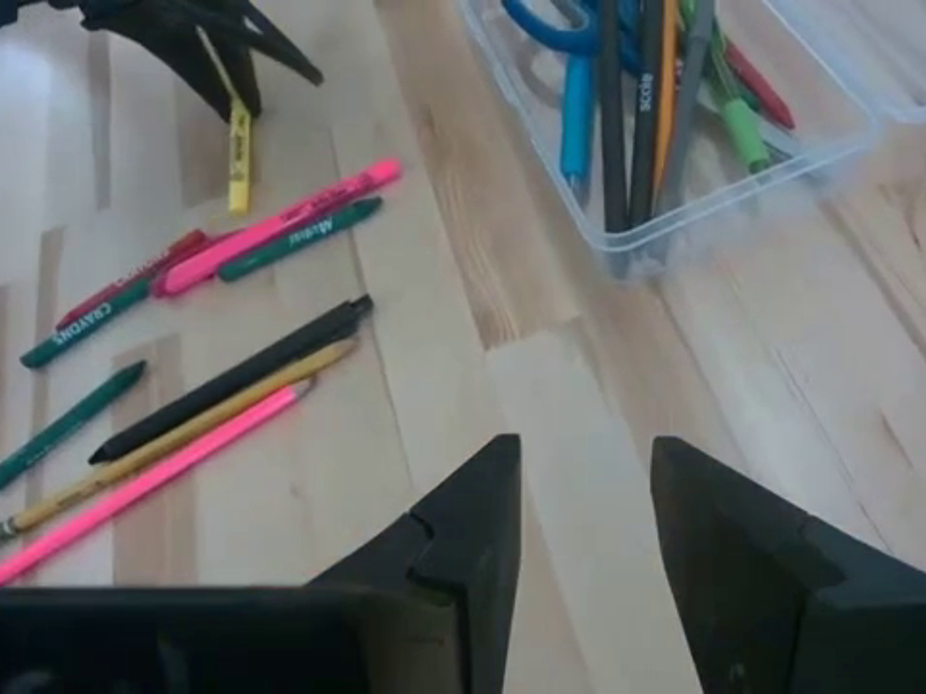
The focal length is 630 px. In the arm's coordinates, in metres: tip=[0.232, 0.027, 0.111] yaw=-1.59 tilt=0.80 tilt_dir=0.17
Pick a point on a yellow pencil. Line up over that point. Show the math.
Yellow pencil: at (18, 523)
Where the gripper would land: (626, 551)
Gap right in the picture ≈ -0.263 m
Gap up in the picture ≈ 0.015 m
Picture right, in the arm's axes = (cos(yaw), sin(yaw)) = (cos(-1.59), sin(-1.59)) = (-0.019, -1.000)
Picture up, in the arm's axes = (-sin(yaw), cos(yaw)) = (1.000, -0.019)
Move = gap right · picture right + gap up · picture up = -0.263 · (-0.019, -1.000) + 0.015 · (1.000, -0.019) = (0.020, 0.263) m
New position = tip + move = (0.232, 0.027) + (0.020, 0.263) = (0.252, 0.290) m
Distance to move = √(0.020² + 0.263²) = 0.264 m
Lined up already (within 0.02 m)? 0.264 ≥ 0.02, so no
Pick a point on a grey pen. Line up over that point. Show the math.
Grey pen: at (691, 80)
Where the gripper would land: (626, 551)
Gap right in the picture ≈ 0.042 m
Gap up in the picture ≈ 0.200 m
Picture right, in the arm's axes = (cos(yaw), sin(yaw)) = (cos(-1.59), sin(-1.59)) = (-0.019, -1.000)
Picture up, in the arm's axes = (-sin(yaw), cos(yaw)) = (1.000, -0.019)
Move = gap right · picture right + gap up · picture up = 0.042 · (-0.019, -1.000) + 0.200 · (1.000, -0.019) = (0.199, -0.046) m
New position = tip + move = (0.232, 0.027) + (0.199, -0.046) = (0.431, -0.019) m
Distance to move = √(0.199² + (-0.046)²) = 0.204 m
Lined up already (within 0.02 m)? 0.204 ≥ 0.02, so no
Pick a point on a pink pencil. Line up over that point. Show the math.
Pink pencil: at (190, 270)
Where the gripper would land: (626, 551)
Gap right in the picture ≈ -0.206 m
Gap up in the picture ≈ 0.136 m
Picture right, in the arm's axes = (cos(yaw), sin(yaw)) = (cos(-1.59), sin(-1.59)) = (-0.019, -1.000)
Picture up, in the arm's axes = (-sin(yaw), cos(yaw)) = (1.000, -0.019)
Move = gap right · picture right + gap up · picture up = -0.206 · (-0.019, -1.000) + 0.136 · (1.000, -0.019) = (0.140, 0.203) m
New position = tip + move = (0.232, 0.027) + (0.140, 0.203) = (0.372, 0.230) m
Distance to move = √(0.140² + 0.203²) = 0.247 m
Lined up already (within 0.02 m)? 0.247 ≥ 0.02, so no
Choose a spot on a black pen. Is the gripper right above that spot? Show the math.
Black pen: at (635, 191)
Where the gripper would land: (626, 551)
Gap right in the picture ≈ 0.013 m
Gap up in the picture ≈ 0.147 m
Picture right, in the arm's axes = (cos(yaw), sin(yaw)) = (cos(-1.59), sin(-1.59)) = (-0.019, -1.000)
Picture up, in the arm's axes = (-sin(yaw), cos(yaw)) = (1.000, -0.019)
Move = gap right · picture right + gap up · picture up = 0.013 · (-0.019, -1.000) + 0.147 · (1.000, -0.019) = (0.147, -0.016) m
New position = tip + move = (0.232, 0.027) + (0.147, -0.016) = (0.379, 0.011) m
Distance to move = √(0.147² + (-0.016)²) = 0.148 m
Lined up (within 0.02 m)? 0.148 ≥ 0.02, so no
